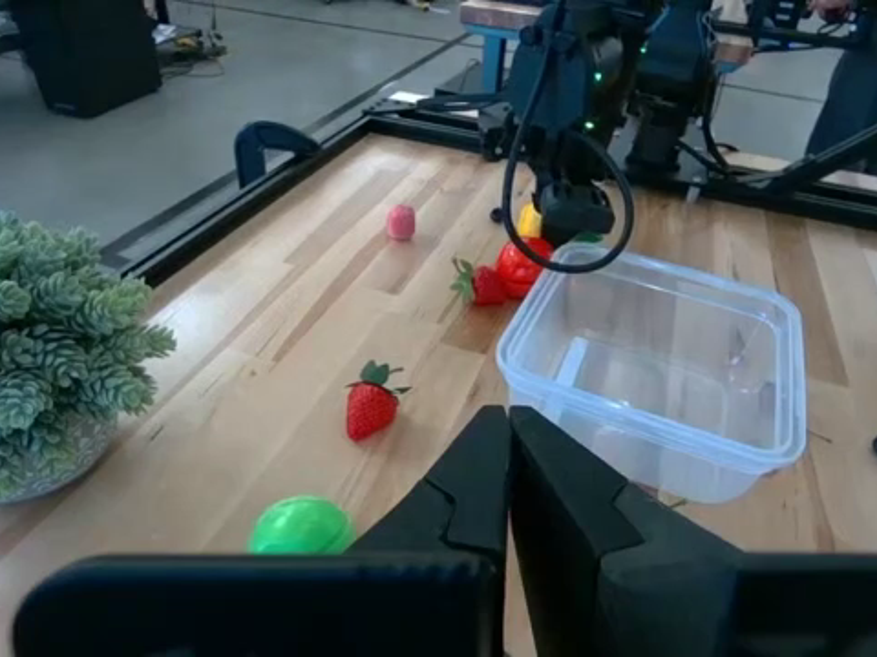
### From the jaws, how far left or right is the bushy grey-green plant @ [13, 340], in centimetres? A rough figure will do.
Left 21 cm

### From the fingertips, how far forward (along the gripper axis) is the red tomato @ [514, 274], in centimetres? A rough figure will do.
Roughly 38 cm

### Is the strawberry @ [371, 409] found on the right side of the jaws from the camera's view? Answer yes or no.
No

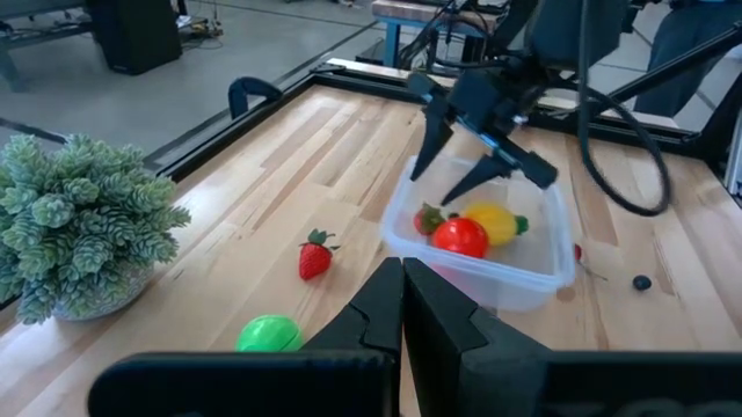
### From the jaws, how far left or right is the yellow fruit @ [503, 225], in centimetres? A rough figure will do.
Right 13 cm

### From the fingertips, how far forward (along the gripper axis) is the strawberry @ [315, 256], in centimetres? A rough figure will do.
Roughly 23 cm

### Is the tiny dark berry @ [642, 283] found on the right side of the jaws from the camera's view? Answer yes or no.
Yes

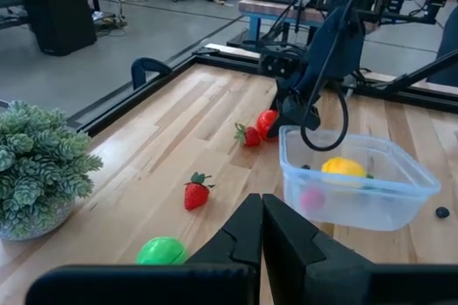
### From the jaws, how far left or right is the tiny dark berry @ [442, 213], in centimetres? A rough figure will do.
Right 27 cm

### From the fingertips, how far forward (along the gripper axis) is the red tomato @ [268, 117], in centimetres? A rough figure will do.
Roughly 39 cm

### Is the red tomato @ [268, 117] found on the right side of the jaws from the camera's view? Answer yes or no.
Yes

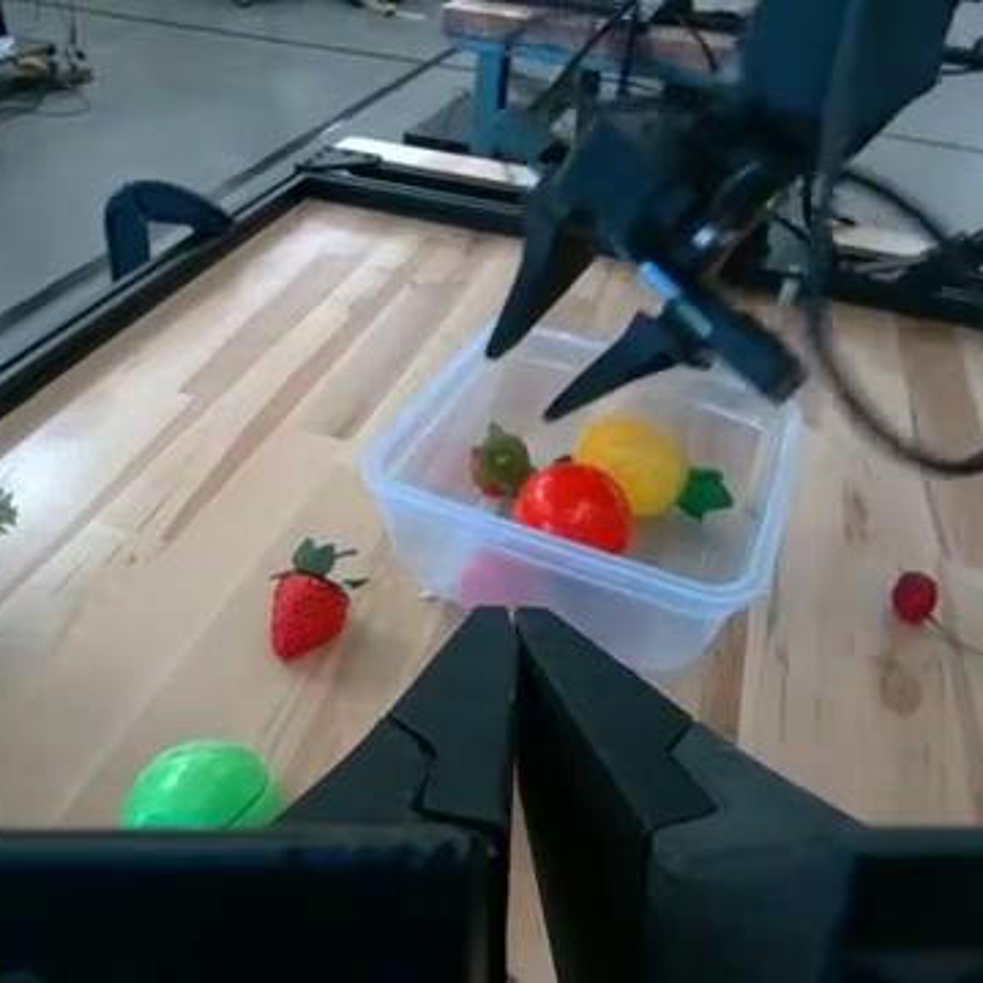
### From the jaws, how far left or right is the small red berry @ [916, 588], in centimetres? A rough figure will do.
Right 21 cm

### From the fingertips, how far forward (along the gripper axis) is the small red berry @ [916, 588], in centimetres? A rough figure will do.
Roughly 27 cm

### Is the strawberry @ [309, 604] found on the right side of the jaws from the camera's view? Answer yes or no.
No

